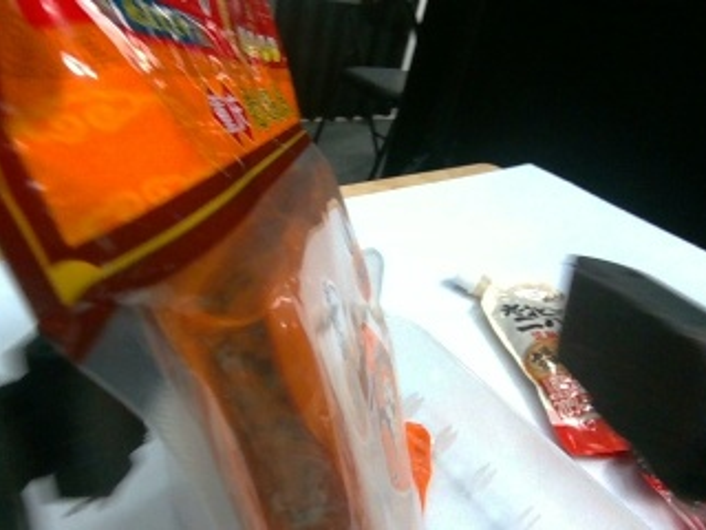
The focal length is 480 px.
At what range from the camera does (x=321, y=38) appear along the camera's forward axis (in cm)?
230.2

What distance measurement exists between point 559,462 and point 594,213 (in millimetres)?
460

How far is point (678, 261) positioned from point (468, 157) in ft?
3.520

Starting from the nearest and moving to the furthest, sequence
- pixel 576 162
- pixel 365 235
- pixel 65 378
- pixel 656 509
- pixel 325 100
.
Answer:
pixel 65 378
pixel 656 509
pixel 365 235
pixel 576 162
pixel 325 100

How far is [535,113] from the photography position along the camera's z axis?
134.4cm

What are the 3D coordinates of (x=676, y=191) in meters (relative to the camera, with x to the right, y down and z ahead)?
(0.717, -0.165, 1.103)

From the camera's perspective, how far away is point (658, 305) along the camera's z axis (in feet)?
0.252

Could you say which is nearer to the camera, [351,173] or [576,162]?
[576,162]

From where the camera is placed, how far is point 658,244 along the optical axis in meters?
0.555

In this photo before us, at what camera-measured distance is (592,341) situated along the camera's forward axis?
0.087 metres

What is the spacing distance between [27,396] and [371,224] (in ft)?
1.291

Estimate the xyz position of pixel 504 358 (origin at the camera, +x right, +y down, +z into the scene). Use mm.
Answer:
(102, 64, 331)

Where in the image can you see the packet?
[188, 166]

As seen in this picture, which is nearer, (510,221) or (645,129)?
(510,221)

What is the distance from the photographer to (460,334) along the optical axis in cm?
34.5

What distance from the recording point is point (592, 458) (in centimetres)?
27.7

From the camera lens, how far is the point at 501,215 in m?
0.533
